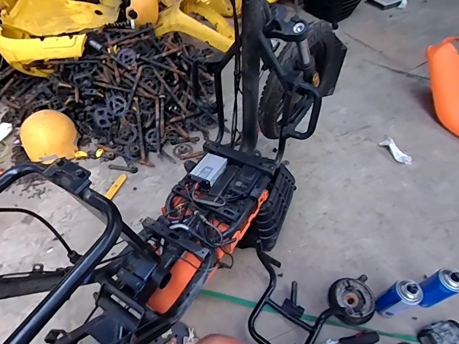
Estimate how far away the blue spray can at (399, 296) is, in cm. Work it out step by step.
Endpoints: (375, 309), (421, 287)
Actual size ≈ 13.8 cm
Size in the image = √((421 - 375)² + (309 - 287)²) = 51 px
Focal length ≈ 300 px
Depth = focal length · actual size / size in the image = 300 · 13.8 / 51 = 81.2 cm
